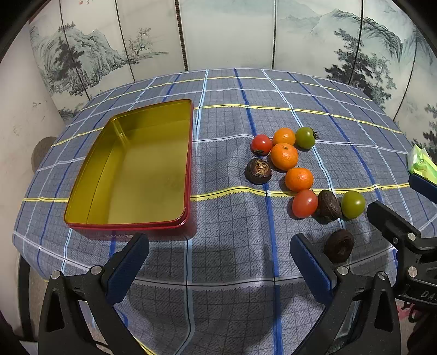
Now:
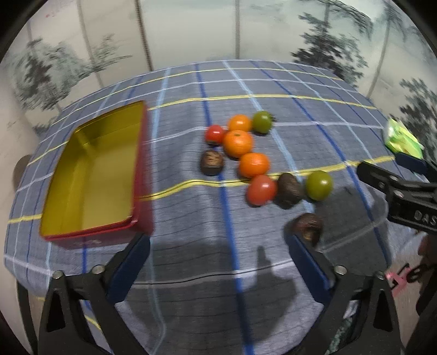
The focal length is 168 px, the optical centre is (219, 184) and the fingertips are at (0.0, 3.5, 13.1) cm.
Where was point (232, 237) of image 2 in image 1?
[275, 246]
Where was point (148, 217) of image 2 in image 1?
[192, 218]
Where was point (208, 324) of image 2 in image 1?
[247, 328]
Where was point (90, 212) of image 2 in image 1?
[119, 205]
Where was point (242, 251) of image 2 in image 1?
[283, 260]
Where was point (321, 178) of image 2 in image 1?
[356, 198]
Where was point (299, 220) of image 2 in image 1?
[334, 235]
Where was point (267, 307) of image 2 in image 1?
[299, 314]
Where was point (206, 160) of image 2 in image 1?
[255, 169]
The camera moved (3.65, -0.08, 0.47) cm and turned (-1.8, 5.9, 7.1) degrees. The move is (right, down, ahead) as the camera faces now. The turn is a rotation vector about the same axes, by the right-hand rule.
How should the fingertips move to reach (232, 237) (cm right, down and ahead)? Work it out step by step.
Same point in image 1: (275, 246)
Lens distortion: too large to triangulate
Depth ≈ 16.9 cm
Right of the camera ≈ 1.4 cm
Down from the camera ≈ 5.5 cm
From the fingertips = (right, down, depth) − fingertips = (1.4, 5.5, 16.9) − (0.0, 3.5, 13.1) = (1.4, 2.0, 3.8) cm
Between the fingers? no
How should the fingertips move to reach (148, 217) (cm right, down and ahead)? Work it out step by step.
Same point in image 1: (192, 218)
Lens distortion: too large to triangulate
Depth ≈ 16.9 cm
Right of the camera ≈ -7.7 cm
Down from the camera ≈ 3.6 cm
From the fingertips = (right, down, depth) − fingertips = (-7.7, 3.6, 16.9) − (0.0, 3.5, 13.1) = (-7.7, 0.1, 3.8) cm
Between the fingers? no
